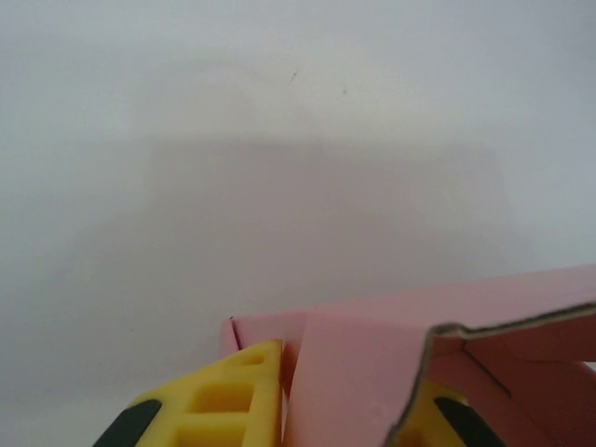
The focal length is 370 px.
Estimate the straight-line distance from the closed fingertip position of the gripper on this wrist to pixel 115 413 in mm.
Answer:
110

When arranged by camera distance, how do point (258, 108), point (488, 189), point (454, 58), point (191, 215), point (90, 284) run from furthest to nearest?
1. point (454, 58)
2. point (488, 189)
3. point (258, 108)
4. point (191, 215)
5. point (90, 284)

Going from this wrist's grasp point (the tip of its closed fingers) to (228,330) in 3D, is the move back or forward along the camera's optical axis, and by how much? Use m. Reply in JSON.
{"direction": "forward", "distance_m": 0.082}

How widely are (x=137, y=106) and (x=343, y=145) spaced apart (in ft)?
0.441

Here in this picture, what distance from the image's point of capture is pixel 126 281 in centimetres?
17.7

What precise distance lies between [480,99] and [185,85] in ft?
0.847

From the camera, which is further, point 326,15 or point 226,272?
point 326,15

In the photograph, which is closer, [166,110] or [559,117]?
[166,110]

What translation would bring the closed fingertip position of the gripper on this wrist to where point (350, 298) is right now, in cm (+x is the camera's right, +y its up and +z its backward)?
(3.0, -0.9, -11.7)

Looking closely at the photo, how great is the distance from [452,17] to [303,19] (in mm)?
176

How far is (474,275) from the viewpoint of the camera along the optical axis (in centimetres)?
24.5

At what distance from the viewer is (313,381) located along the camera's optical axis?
0.070 meters

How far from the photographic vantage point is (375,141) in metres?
0.266

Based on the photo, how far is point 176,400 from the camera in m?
0.063

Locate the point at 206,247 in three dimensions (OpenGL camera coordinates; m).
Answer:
(-0.047, -0.013, -0.196)

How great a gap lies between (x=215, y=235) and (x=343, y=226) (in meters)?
0.079

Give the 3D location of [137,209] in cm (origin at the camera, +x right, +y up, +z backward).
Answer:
(-8.3, 0.8, -19.3)

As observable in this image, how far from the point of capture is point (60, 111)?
0.660ft

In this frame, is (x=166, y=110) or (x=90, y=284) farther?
(x=166, y=110)

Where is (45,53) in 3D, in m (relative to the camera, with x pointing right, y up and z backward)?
(-0.147, 0.100, -0.212)

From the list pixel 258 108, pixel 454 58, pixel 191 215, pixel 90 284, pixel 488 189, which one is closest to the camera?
pixel 90 284

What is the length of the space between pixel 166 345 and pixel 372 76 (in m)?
0.247

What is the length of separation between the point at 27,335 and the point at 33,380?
1.9 centimetres

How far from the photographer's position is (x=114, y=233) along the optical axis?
0.184 meters

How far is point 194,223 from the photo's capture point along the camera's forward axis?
0.200 metres

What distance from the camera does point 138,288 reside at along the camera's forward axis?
0.178 meters

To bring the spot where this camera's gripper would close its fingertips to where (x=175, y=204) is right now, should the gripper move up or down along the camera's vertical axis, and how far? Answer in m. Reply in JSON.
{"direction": "up", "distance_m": 0.045}
